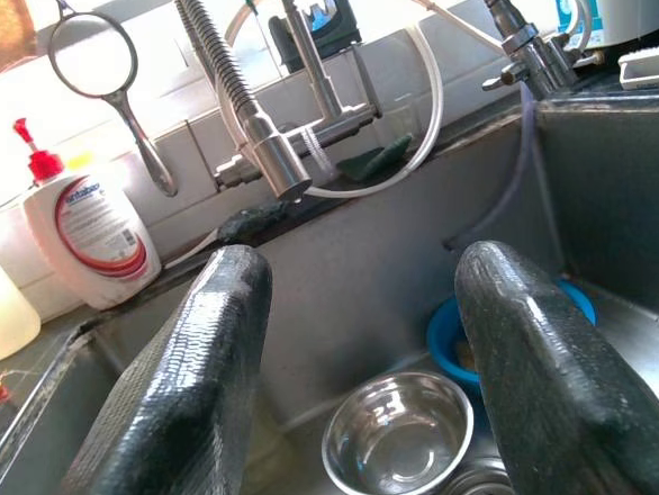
How far away does point (x=26, y=453) sit from the point where this was shot? I need it in centimetres. Tell me briefly.
Answer:
28.8 cm, roughly.
how far is it point (x=610, y=14) to point (x=599, y=29)
I need it in centimetres. Tell me briefly.
Answer:
1.6 cm
For my depth test, please say which of point (x=610, y=14) and point (x=337, y=395) is the farther object. Answer in a sentence.
Answer:
I think point (x=337, y=395).
Which would the camera see as farther away: point (x=599, y=29) or point (x=440, y=72)? Tell me briefly.
Answer:
Looks like point (x=440, y=72).
Report the depth value at point (x=282, y=377). I need it in centimetres. Tell me briefly.
Answer:
49.1 cm.
